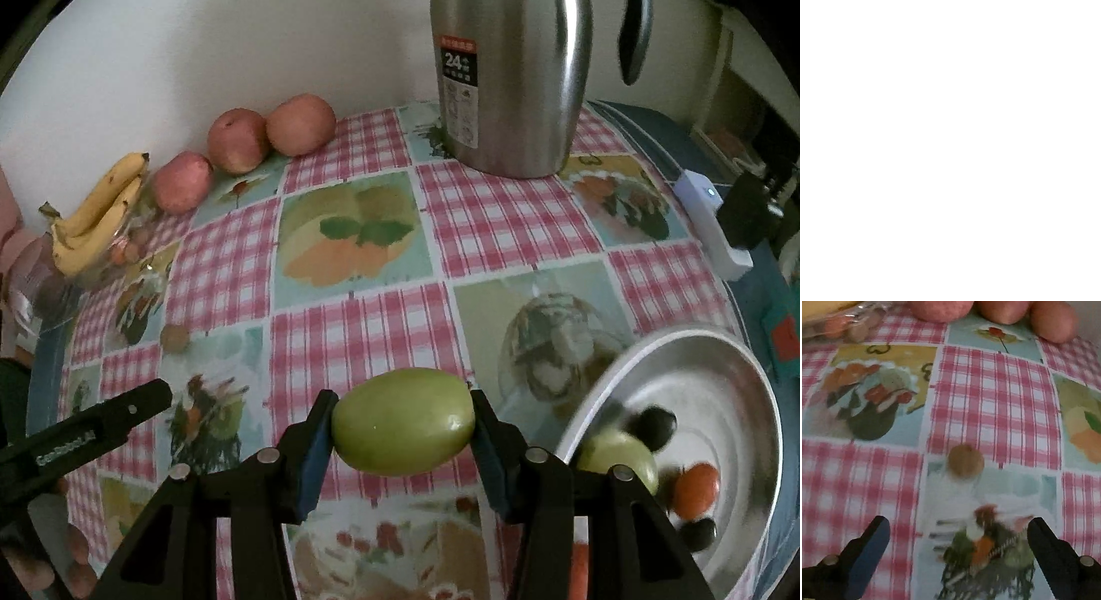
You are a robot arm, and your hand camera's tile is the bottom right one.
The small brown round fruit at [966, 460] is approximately 2.7 cm in width.
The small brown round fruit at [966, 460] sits 14.3 cm from the camera.
